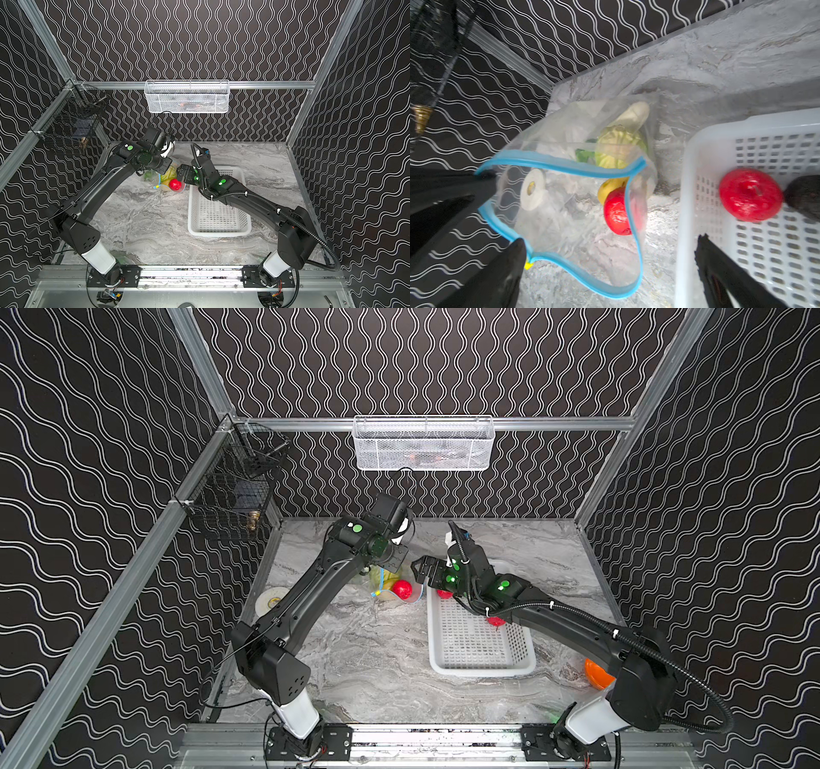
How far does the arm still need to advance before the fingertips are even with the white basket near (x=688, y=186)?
0.090 m

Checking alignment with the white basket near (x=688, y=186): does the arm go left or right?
right

